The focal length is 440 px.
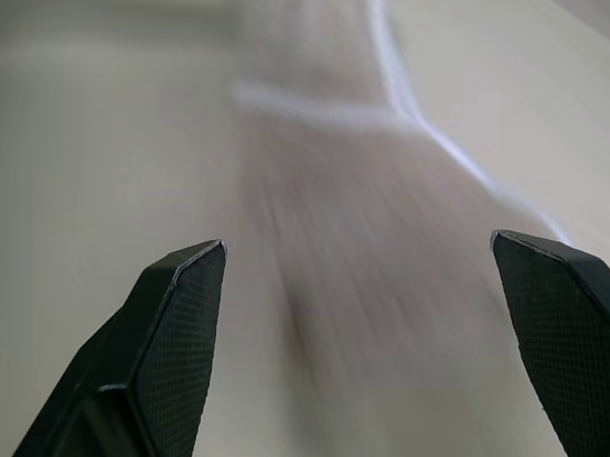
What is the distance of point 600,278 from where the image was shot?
0.070 metres

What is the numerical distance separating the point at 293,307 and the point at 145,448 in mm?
103

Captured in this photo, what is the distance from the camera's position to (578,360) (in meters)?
0.069

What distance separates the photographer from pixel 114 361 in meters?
0.060

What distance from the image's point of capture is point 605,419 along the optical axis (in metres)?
0.063

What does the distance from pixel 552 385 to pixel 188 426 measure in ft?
0.213

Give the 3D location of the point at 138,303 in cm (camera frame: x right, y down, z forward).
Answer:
(-2.6, 1.2, 6.9)

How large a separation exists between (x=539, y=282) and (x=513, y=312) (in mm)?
15

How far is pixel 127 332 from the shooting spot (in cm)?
6.4

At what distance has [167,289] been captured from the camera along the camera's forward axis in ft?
0.235

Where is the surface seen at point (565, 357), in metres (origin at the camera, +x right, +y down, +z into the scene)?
(0.044, 0.022, 0.073)

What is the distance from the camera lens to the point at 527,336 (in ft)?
0.282

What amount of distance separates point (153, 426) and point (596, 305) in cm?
6.9

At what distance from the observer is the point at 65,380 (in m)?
0.059

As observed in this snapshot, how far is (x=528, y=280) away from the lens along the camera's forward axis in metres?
0.086

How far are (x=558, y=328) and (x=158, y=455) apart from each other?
0.225 feet

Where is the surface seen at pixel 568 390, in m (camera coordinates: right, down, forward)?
(0.045, 0.027, 0.072)
